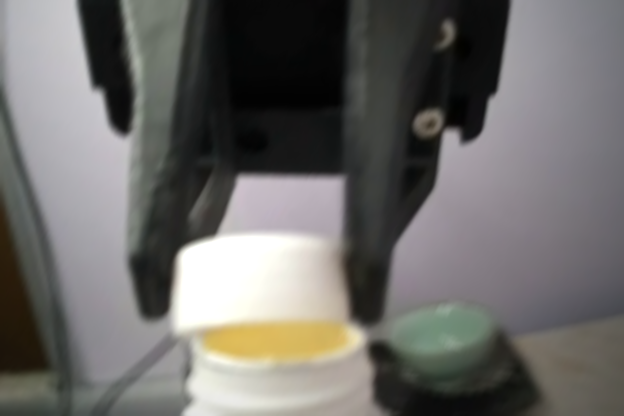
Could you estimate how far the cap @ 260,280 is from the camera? 8.6 cm.
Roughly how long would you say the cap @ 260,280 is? 2.3 cm.
